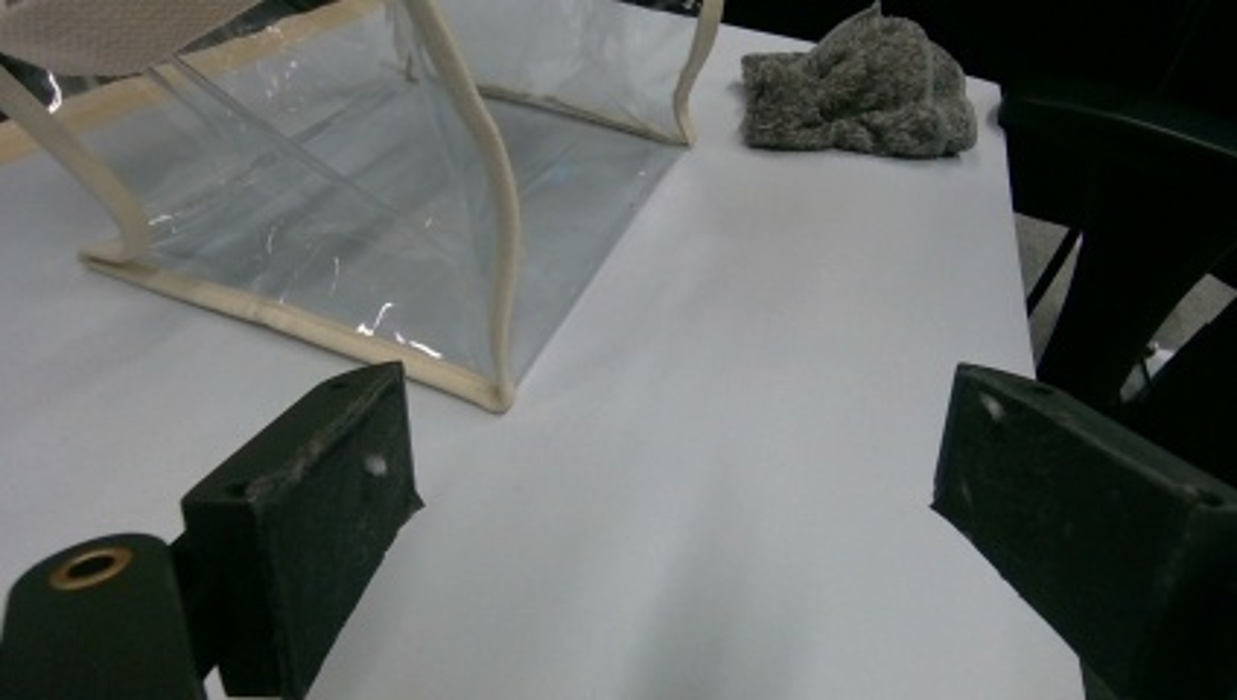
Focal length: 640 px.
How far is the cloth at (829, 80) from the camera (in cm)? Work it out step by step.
Actual size ≈ 15.4 cm
Edges: (742, 80), (964, 80)
Size in pixels = 964 - 742 = 222 px
Depth = focal length · actual size / size in pixels = 640 · 15.4 / 222 = 44.4 cm
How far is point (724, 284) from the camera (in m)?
0.308
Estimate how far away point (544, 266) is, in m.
0.304
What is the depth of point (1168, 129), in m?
0.407
